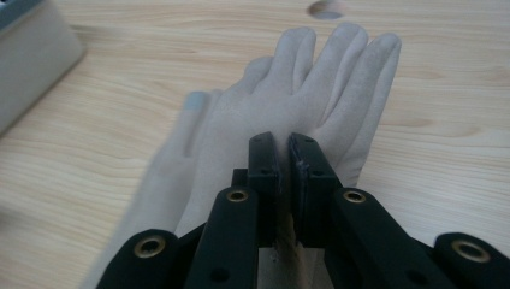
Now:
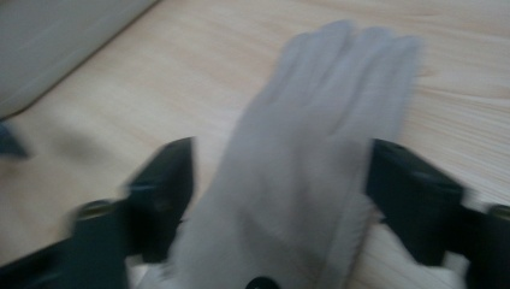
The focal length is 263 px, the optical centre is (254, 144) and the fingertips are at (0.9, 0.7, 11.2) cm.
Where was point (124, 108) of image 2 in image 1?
[38, 175]
